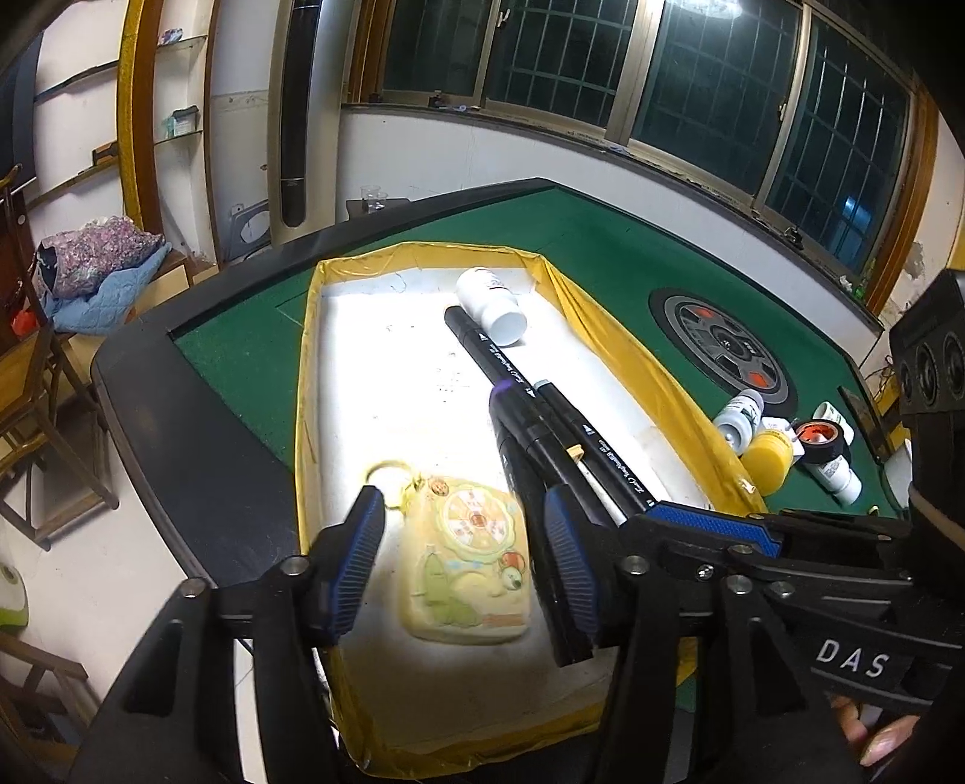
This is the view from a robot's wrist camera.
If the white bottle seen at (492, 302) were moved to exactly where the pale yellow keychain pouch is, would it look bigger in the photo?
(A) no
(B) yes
(B) yes
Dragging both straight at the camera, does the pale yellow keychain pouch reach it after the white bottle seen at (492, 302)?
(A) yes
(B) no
(B) no
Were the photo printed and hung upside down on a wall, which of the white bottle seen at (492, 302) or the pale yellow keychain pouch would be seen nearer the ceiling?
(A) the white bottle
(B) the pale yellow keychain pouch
(B) the pale yellow keychain pouch
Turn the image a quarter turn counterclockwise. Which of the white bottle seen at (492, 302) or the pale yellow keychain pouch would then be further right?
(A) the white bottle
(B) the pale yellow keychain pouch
(B) the pale yellow keychain pouch
